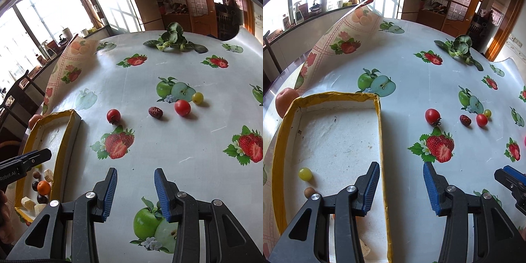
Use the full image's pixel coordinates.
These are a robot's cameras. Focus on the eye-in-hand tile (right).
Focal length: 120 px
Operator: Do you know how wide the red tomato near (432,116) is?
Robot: about 30 mm
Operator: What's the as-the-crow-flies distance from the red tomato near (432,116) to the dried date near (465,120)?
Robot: about 87 mm
